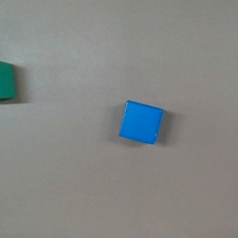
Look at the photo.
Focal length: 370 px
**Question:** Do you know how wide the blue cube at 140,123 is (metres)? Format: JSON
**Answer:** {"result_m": 0.052}

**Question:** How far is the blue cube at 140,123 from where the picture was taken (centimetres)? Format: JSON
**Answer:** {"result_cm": 47.9}

